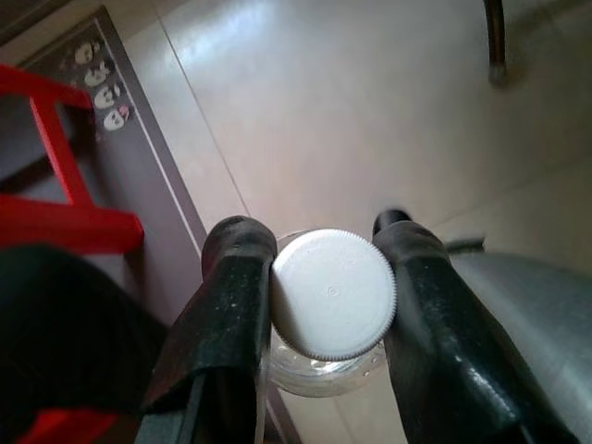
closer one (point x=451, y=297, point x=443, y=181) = Point x=451, y=297
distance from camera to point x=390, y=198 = 660 millimeters
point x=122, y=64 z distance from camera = 757 millimeters
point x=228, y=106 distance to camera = 714 millimeters
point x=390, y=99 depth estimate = 659 millimeters
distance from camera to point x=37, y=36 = 803 millimeters
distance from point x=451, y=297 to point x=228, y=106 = 709 millimeters
